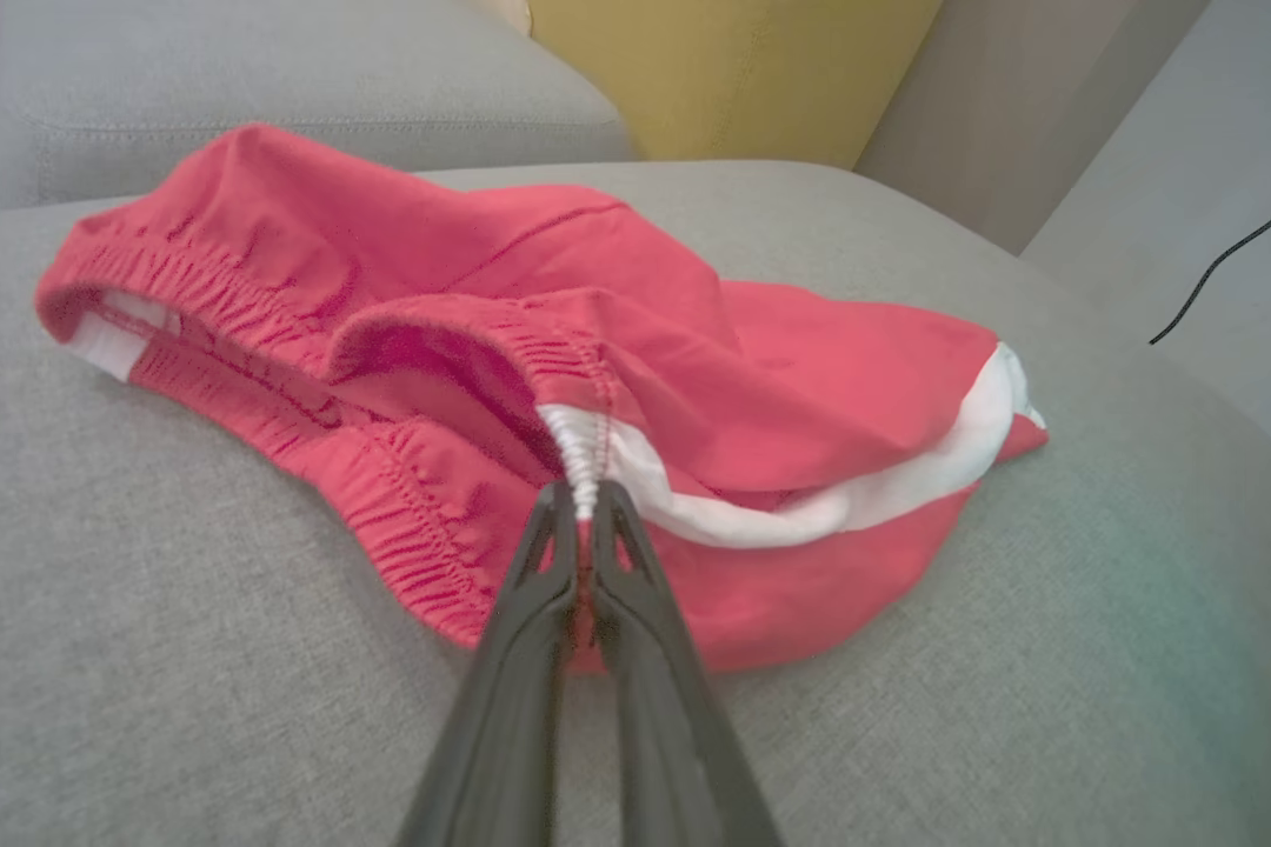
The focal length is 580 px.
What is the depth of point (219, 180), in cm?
14.9
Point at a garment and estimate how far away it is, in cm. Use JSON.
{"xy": [291, 289], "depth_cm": 15.1}
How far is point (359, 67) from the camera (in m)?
0.479
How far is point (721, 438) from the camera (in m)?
0.146
